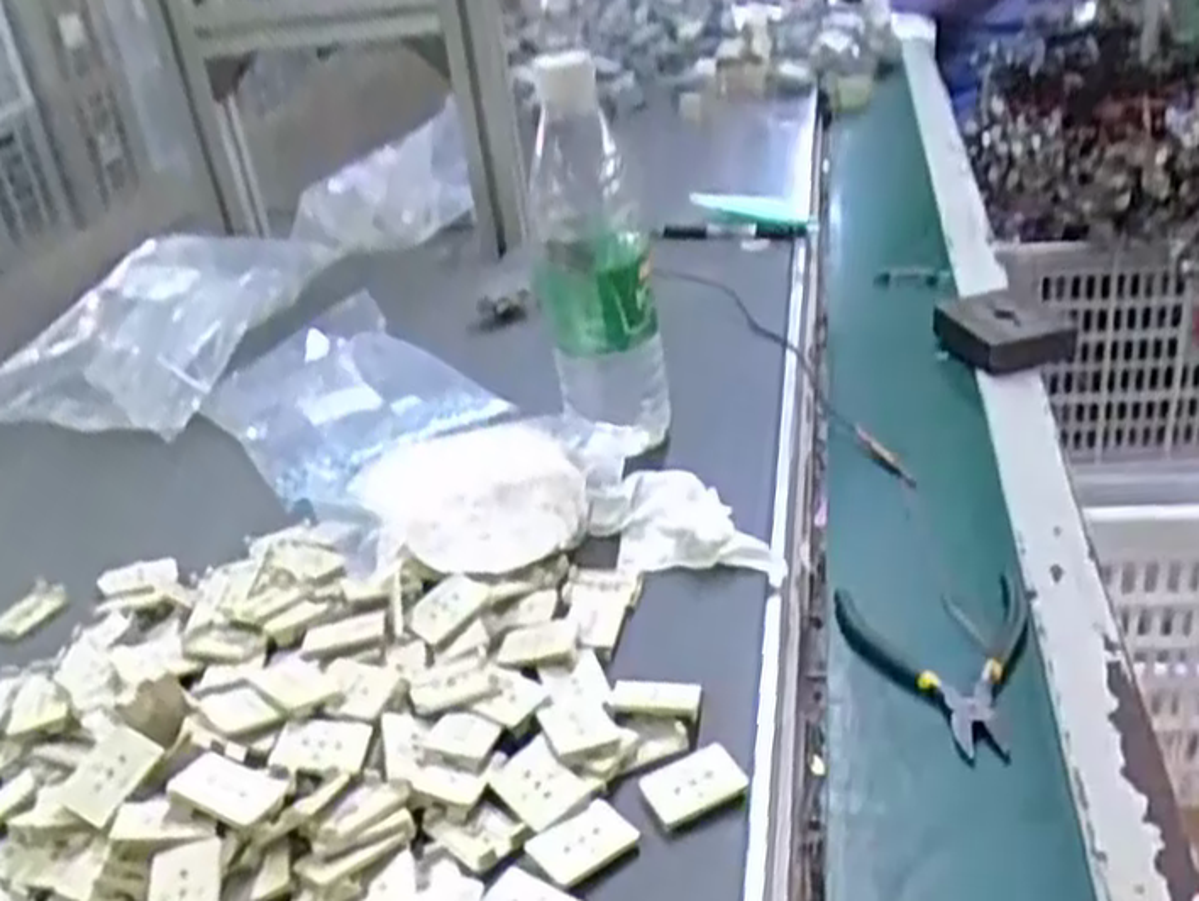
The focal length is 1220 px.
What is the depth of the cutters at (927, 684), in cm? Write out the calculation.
Opposite edges: (835, 618), (1029, 618)
Actual size: about 9.2 cm
Apparent size = 1029 - 835 = 194 px
Distance from the camera = focal length * actual size / apparent size = 1220 * 9.2 / 194 = 57.9 cm
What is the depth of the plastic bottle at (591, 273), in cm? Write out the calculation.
Opposite edges: (563, 51), (618, 427)
Actual size: about 21.2 cm
Apparent size = sqrt((618 - 563)^2 + (427 - 51)^2) = 380 px
Distance from the camera = focal length * actual size / apparent size = 1220 * 21.2 / 380 = 68.1 cm
